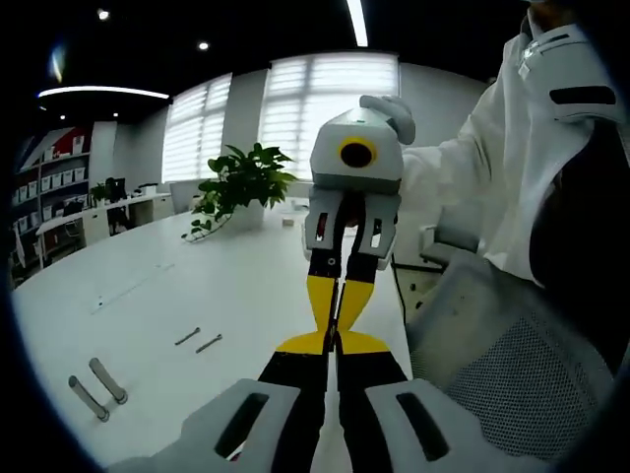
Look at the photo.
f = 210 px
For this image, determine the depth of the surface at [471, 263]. roughly 25.0 centimetres
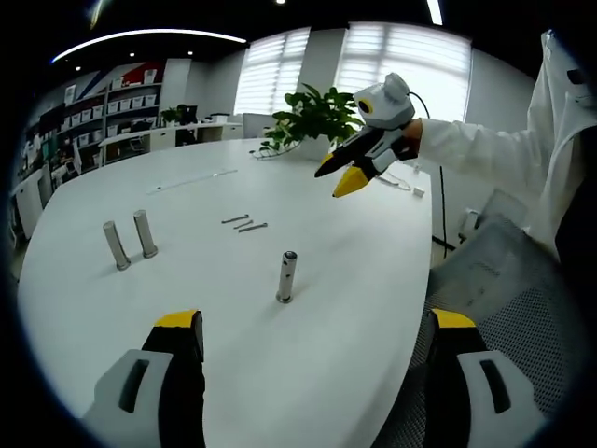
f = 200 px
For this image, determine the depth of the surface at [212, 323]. roughly 16.2 centimetres
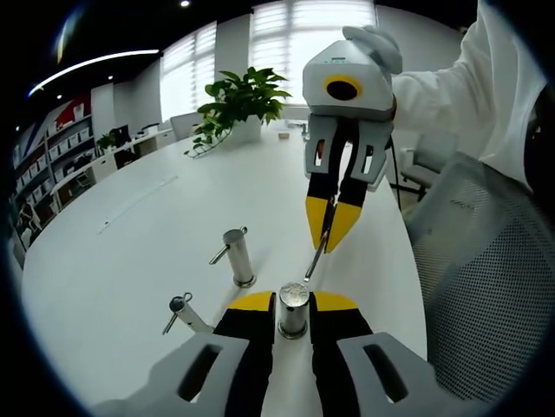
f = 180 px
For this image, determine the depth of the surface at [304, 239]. roughly 25.1 centimetres
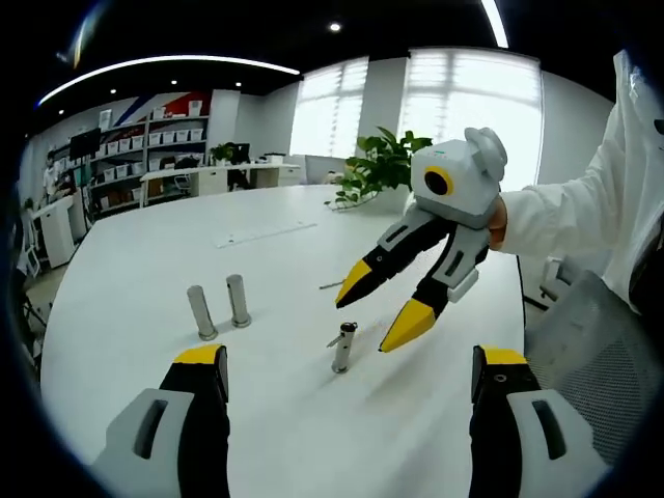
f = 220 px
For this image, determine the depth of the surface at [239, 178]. roughly 346.9 centimetres
